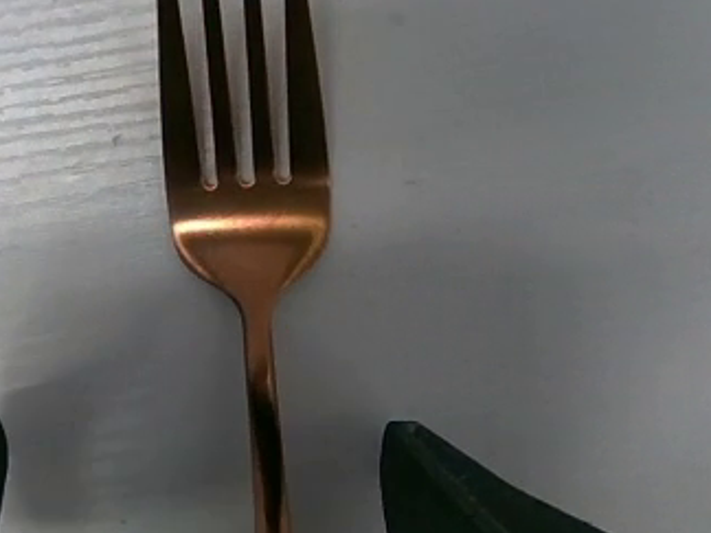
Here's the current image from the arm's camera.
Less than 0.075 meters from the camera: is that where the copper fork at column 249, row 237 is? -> No
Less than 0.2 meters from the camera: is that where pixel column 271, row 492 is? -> Yes
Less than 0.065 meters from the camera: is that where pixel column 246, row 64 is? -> No
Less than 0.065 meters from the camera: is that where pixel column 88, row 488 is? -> No
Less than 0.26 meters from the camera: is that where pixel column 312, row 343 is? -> Yes
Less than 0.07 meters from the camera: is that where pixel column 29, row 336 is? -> No
